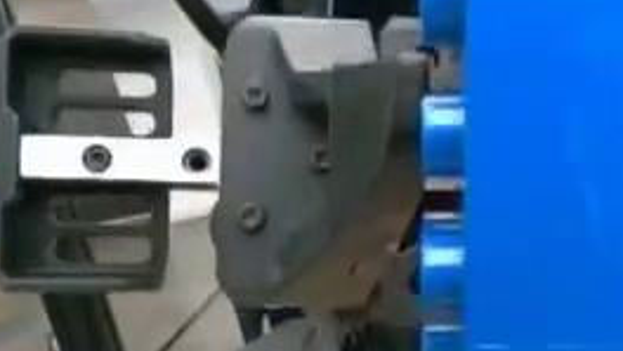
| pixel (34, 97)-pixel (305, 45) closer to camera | Pixel (305, 45). |
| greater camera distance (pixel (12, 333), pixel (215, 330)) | Pixel (12, 333). |
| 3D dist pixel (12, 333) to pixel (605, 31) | 5.165 m. |
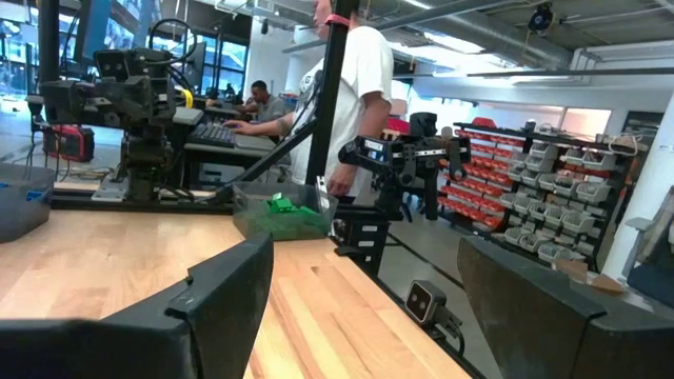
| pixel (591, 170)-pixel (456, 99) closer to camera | Pixel (591, 170). |
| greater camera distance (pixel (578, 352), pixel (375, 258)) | Pixel (375, 258). |
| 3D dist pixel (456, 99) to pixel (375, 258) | 5.058 m. |
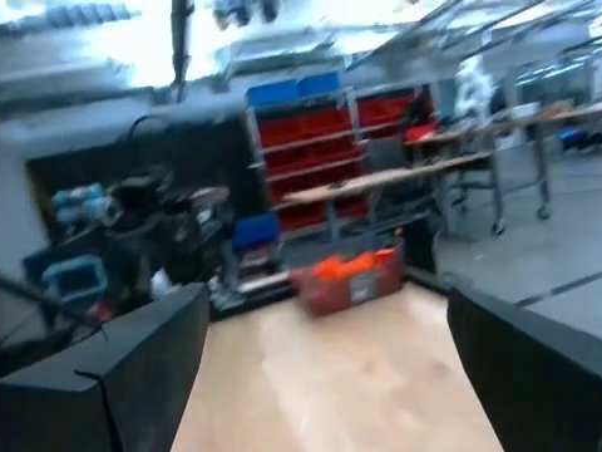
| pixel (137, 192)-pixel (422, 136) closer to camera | Pixel (137, 192). |
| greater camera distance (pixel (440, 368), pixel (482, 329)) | Pixel (440, 368). |
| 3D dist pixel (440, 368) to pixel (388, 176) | 3.246 m. |
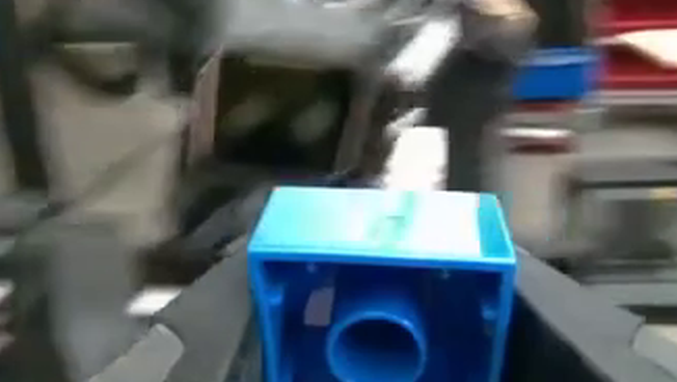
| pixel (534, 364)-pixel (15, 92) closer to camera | Pixel (534, 364). |
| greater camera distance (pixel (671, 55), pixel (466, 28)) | Pixel (671, 55). |
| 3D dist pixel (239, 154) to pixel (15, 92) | 0.408 m. |
